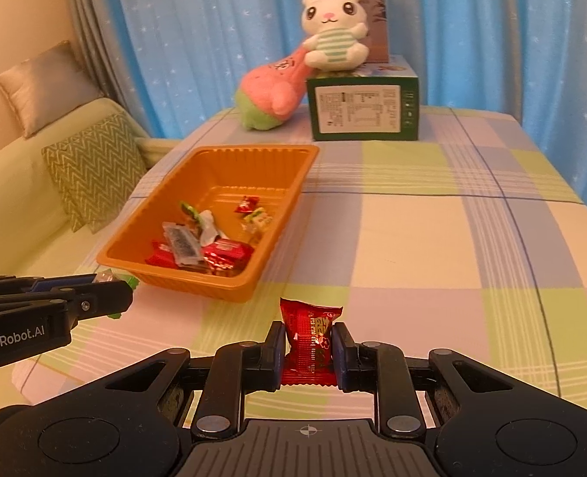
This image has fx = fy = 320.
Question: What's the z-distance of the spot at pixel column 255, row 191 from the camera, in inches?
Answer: ~20.2 in

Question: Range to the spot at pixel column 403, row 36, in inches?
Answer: ~26.1 in

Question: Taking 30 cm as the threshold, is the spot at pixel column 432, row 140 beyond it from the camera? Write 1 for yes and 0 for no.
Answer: 1

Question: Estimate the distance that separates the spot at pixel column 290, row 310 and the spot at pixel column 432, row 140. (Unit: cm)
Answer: ~54.9 cm

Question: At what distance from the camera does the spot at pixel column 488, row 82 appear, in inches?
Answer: ~27.2 in

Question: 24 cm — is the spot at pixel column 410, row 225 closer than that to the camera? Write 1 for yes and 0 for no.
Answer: 0

